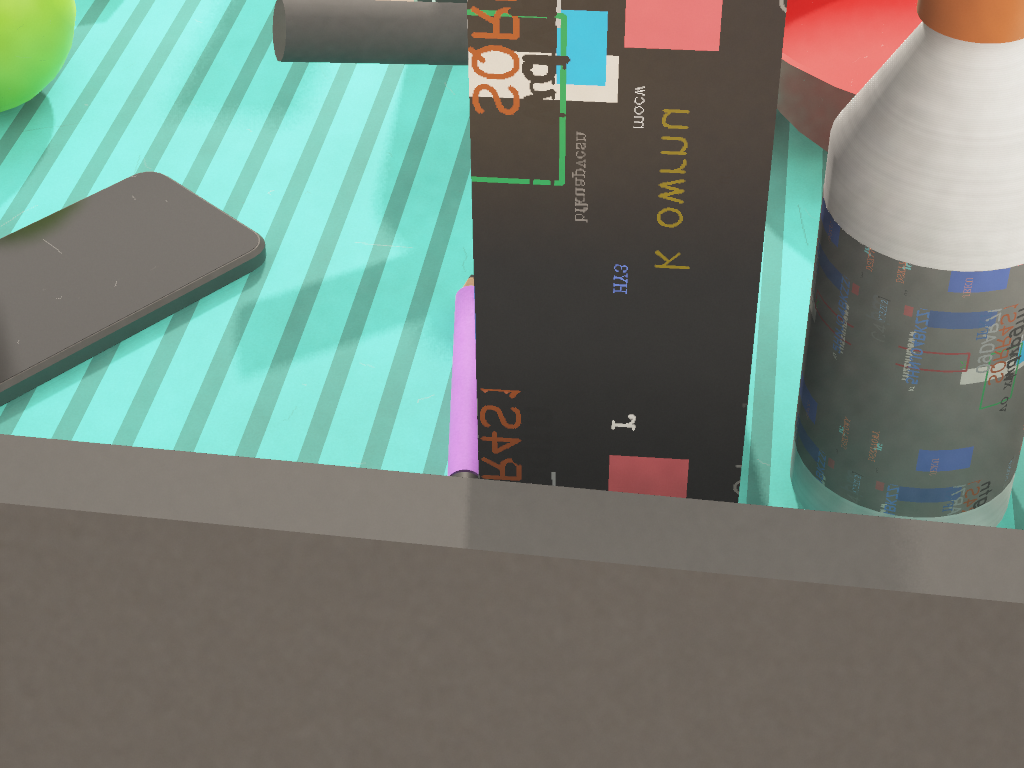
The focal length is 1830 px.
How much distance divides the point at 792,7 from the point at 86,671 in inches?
18.71

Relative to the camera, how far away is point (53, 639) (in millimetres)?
388

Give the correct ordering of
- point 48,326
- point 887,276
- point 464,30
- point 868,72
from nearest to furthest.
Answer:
point 887,276, point 48,326, point 464,30, point 868,72

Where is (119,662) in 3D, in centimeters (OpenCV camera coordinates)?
(-8.4, 5.9, 39.0)

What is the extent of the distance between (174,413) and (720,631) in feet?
0.85

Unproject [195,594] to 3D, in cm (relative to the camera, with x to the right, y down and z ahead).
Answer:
(-6.4, 4.3, 37.3)

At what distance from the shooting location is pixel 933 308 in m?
0.46

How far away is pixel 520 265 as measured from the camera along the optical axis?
385 millimetres

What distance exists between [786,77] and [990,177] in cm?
22.3

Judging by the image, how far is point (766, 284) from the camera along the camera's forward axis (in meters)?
0.62

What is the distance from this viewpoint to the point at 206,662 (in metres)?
0.39

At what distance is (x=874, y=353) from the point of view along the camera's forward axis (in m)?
0.48

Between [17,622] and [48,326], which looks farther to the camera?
[48,326]

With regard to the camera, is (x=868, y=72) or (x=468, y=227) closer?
(x=468, y=227)

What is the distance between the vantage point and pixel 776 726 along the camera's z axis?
0.37 m

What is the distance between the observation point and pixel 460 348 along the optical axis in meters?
0.58

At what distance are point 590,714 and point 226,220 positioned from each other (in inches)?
12.15

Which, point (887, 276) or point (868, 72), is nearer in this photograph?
point (887, 276)

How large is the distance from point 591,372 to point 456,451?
0.14 metres

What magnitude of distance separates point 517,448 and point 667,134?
9.0cm

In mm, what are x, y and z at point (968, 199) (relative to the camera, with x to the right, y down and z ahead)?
(111, -45, 445)

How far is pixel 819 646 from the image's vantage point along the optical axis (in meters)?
0.36

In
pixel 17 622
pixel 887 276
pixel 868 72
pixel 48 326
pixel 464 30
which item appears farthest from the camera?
pixel 868 72
